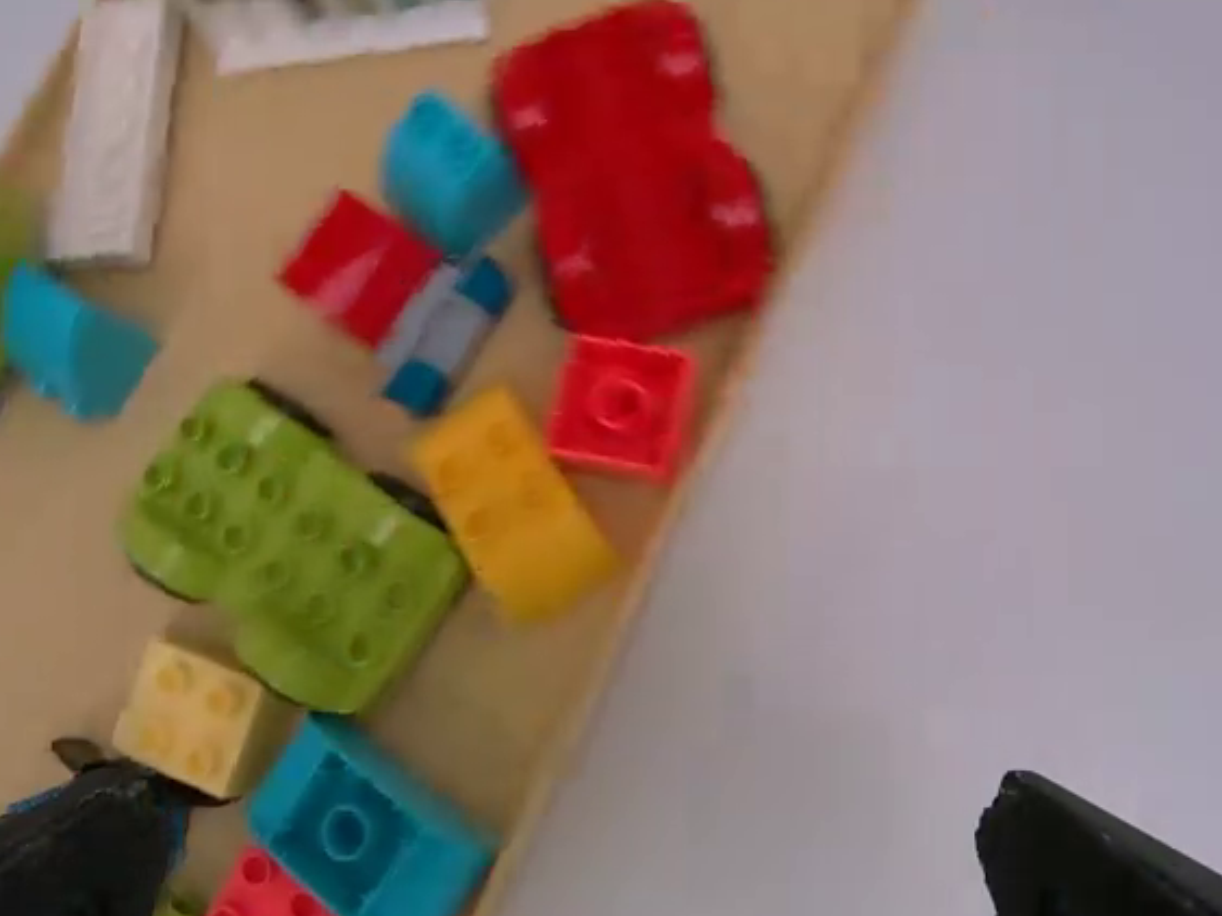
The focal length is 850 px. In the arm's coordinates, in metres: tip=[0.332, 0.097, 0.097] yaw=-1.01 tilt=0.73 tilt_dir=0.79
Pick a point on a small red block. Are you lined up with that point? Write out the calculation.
Small red block: at (624, 406)
Going straight down, the gripper lands at: (669, 764)
Offset right in the image: about -0.006 m
Offset up in the image: about 0.088 m
Image right, in the arm's axes = (cos(yaw), sin(yaw)) = (cos(-1.01), sin(-1.01)) = (0.532, -0.847)
Image up, in the arm's axes = (-sin(yaw), cos(yaw)) = (0.847, 0.532)
Move = offset right * image right + offset up * image up = -0.006 * (0.532, -0.847) + 0.088 * (0.847, 0.532) = (0.071, 0.052) m
Target = tip + move = (0.332, 0.097) + (0.071, 0.052) = (0.403, 0.149) m
Distance to move = sqrt(0.071^2 + 0.052^2) = 0.088 m
Lined up (within 0.02 m)? 0.088 >= 0.02, so no
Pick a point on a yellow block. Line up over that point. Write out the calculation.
Yellow block: at (511, 502)
Going straight down, the gripper lands at: (669, 764)
Offset right in the image: about -0.036 m
Offset up in the image: about 0.065 m
Image right, in the arm's axes = (cos(yaw), sin(yaw)) = (cos(-1.01), sin(-1.01)) = (0.532, -0.847)
Image up, in the arm's axes = (-sin(yaw), cos(yaw)) = (0.847, 0.532)
Move = offset right * image right + offset up * image up = -0.036 * (0.532, -0.847) + 0.065 * (0.847, 0.532) = (0.036, 0.065) m
Target = tip + move = (0.332, 0.097) + (0.036, 0.065) = (0.368, 0.162) m
Distance to move = sqrt(0.036^2 + 0.065^2) = 0.074 m
Lined up before the move (within 0.02 m)? 0.074 >= 0.02, so no
